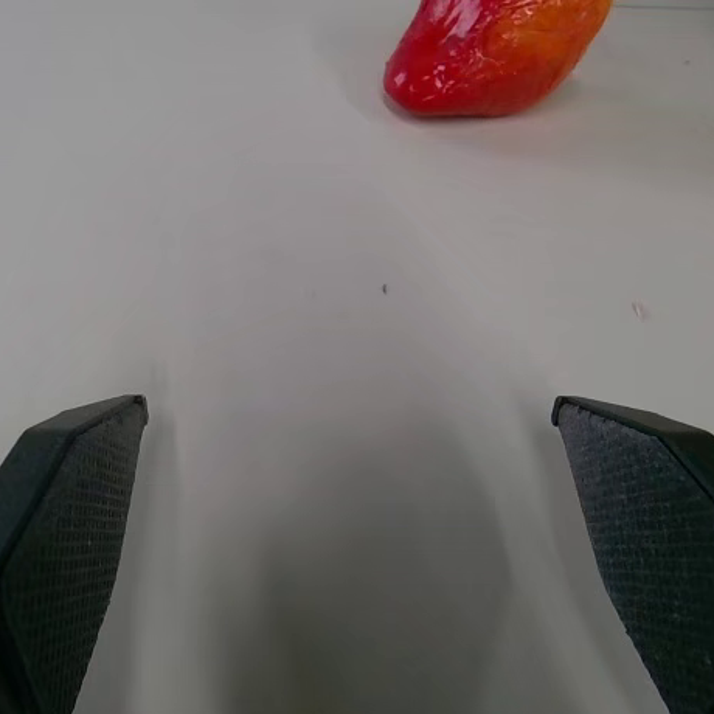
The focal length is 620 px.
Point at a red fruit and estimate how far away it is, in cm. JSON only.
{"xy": [495, 53], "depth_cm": 18.1}
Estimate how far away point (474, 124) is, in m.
0.194
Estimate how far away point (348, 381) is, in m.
0.122
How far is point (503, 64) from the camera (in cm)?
18.2
